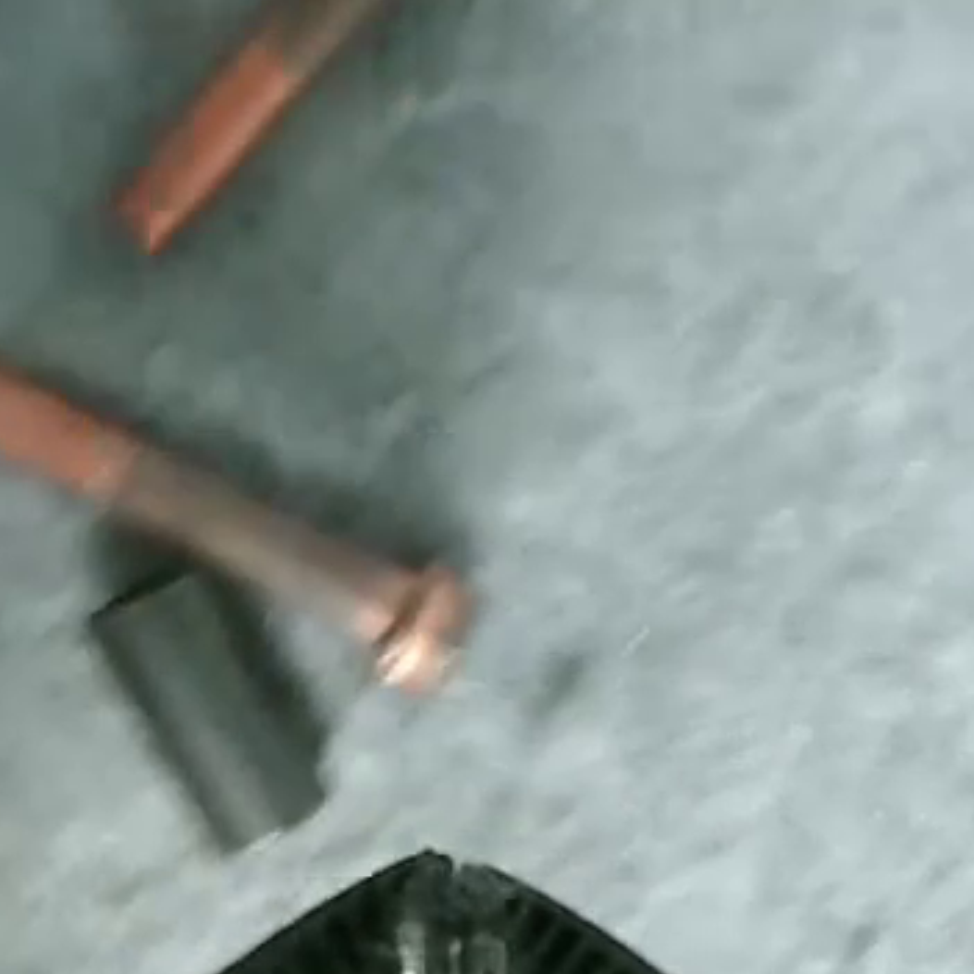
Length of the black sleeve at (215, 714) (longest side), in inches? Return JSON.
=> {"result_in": 1.4}
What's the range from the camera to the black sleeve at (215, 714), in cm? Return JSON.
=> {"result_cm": 15.1}
